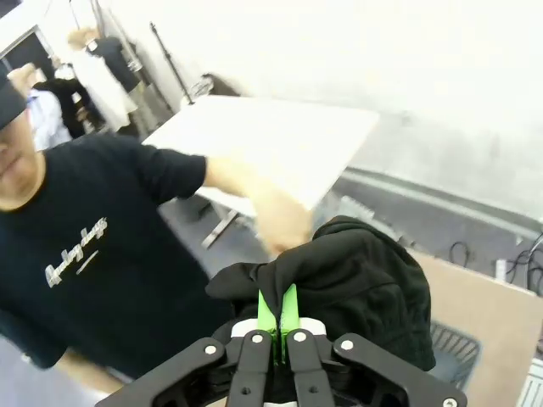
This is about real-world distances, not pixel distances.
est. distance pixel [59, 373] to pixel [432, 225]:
287cm
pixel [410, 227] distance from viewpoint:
172cm
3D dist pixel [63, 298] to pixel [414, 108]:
166cm
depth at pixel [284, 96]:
203cm
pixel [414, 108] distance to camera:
145cm
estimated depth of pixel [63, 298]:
43cm
